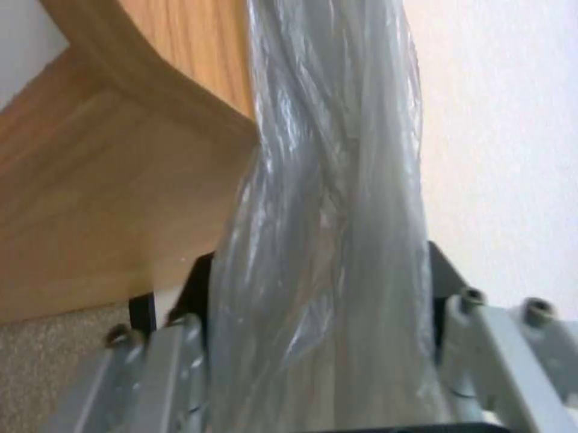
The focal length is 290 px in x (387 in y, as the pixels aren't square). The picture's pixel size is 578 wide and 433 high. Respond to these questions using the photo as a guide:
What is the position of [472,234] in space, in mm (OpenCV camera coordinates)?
(193, 12, 310)

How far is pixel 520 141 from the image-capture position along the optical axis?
296 mm

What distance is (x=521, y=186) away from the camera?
0.294 metres

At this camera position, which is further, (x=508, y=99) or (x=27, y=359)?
(x=27, y=359)

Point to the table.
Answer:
(120,198)

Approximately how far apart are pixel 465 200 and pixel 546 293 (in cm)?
9.7

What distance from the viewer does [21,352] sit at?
15.11 inches

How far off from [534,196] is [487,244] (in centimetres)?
5.4

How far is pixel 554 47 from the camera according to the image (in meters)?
0.287

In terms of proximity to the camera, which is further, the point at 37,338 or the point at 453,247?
the point at 37,338

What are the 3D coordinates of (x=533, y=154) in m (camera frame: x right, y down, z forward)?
(0.243, -0.048, 0.291)

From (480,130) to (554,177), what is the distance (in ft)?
0.239

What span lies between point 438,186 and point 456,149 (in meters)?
0.035

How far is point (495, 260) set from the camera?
30.1cm

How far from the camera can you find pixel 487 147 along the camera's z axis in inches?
12.11

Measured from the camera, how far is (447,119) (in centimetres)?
32.5

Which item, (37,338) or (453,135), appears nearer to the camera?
(453,135)

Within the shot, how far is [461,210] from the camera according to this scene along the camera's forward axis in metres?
0.315
